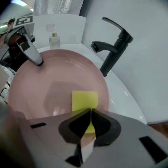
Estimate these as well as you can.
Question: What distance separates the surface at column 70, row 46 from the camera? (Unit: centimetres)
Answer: The camera is 31.9 centimetres from the surface at column 70, row 46.

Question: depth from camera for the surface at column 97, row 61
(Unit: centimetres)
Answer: Depth: 25.2 centimetres.

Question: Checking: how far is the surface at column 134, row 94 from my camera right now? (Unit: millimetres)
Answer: The surface at column 134, row 94 sits about 168 millimetres away.

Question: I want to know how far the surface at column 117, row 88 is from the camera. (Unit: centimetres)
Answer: Close to 18.2 centimetres.

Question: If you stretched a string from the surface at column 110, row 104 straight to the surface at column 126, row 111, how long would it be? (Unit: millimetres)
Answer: Straight line: 80 millimetres.

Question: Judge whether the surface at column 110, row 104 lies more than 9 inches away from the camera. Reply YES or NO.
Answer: NO

